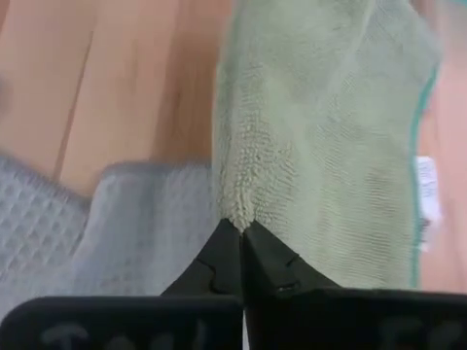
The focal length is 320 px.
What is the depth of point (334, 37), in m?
0.206
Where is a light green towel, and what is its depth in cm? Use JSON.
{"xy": [329, 61], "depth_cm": 20.4}
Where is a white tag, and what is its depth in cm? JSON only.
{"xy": [426, 165], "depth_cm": 23.2}
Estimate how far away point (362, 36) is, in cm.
21.9
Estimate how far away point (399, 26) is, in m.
0.234
